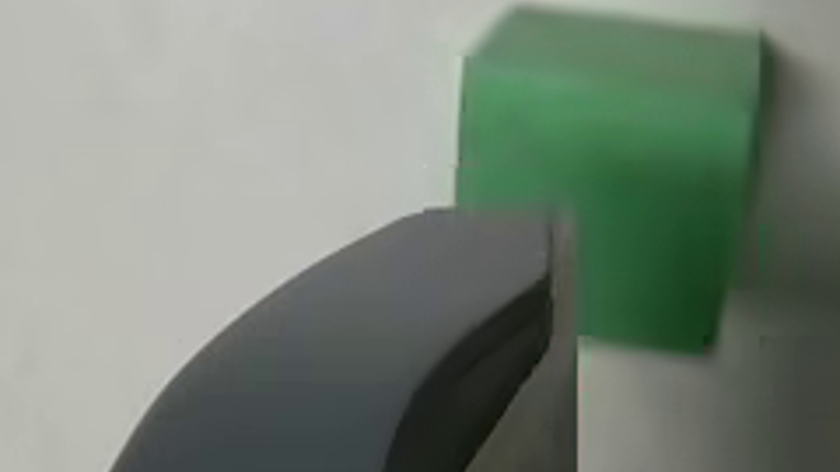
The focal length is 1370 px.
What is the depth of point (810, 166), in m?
0.22
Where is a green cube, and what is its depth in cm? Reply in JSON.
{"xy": [617, 127], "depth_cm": 18.1}
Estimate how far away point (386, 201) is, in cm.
23.4
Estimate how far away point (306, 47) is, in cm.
22.3
